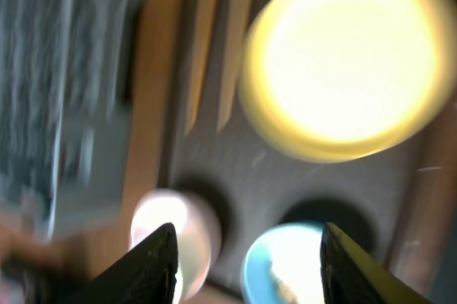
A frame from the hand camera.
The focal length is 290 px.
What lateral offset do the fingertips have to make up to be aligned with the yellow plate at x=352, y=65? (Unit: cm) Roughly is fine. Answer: 10 cm right.
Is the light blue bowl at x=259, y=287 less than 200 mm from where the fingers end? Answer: No.
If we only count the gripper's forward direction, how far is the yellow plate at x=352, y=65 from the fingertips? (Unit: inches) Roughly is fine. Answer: 9 in.
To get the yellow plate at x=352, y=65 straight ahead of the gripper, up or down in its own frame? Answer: Up.
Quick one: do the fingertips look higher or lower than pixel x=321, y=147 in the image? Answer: Lower.
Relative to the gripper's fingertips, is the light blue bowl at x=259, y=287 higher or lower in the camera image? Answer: Lower.
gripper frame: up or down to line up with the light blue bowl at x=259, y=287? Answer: Down.
